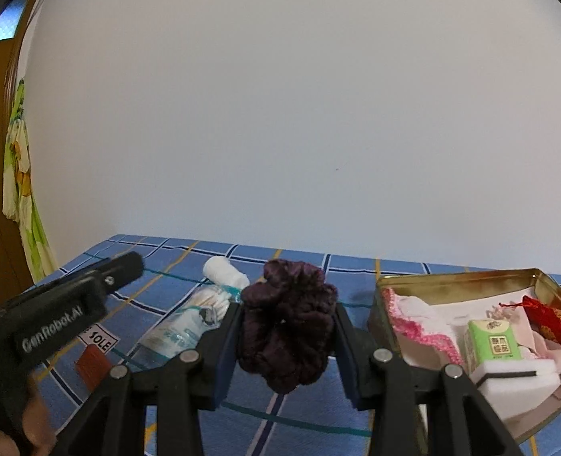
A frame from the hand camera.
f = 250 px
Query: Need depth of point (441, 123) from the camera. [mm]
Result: approx. 268 mm
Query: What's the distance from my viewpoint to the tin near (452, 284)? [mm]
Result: approx. 230 mm
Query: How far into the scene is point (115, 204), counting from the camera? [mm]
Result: approx. 511 mm
